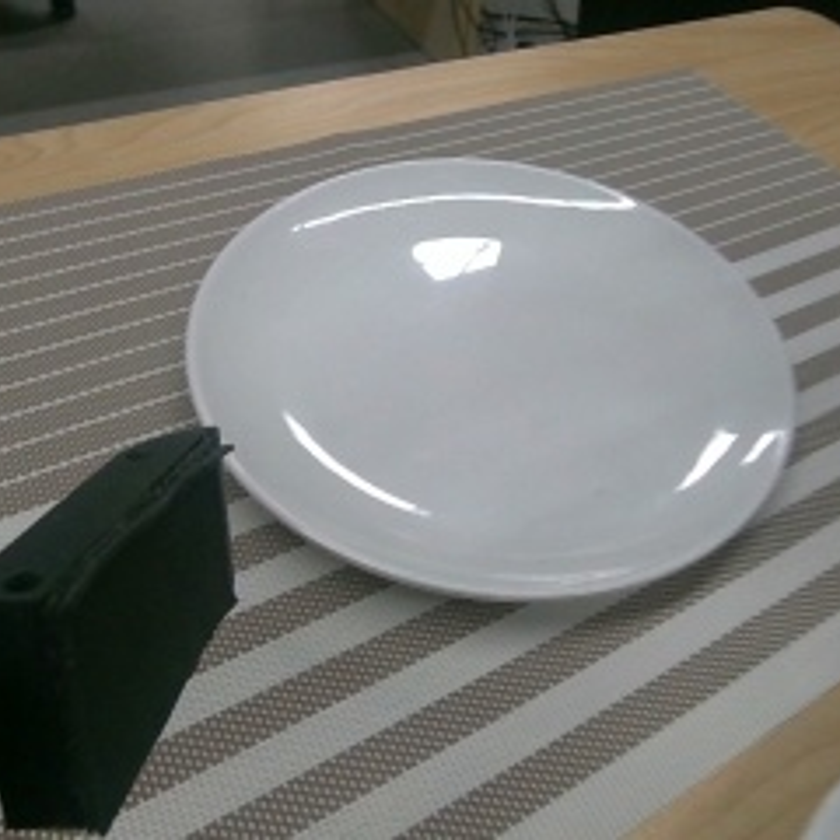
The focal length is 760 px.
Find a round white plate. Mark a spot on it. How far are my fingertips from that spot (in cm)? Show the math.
Where the fingertips would meet: at (528, 469), depth ≈ 11.4 cm
Round white plate: at (491, 376), depth ≈ 26.1 cm
Forward = object depth - fingertip depth = 26.1 - 11.4 = 14.7 cm
Right of the fingertips ≈ 0.0 cm
Down from the fingertips ≈ -2.2 cm
Total distance = √(forward² + right² + down²) = √(14.7² + 0.0² + (-2.2)²) = 14.9 cm
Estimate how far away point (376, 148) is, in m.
0.352
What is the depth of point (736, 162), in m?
0.379
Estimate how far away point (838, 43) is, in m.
0.491
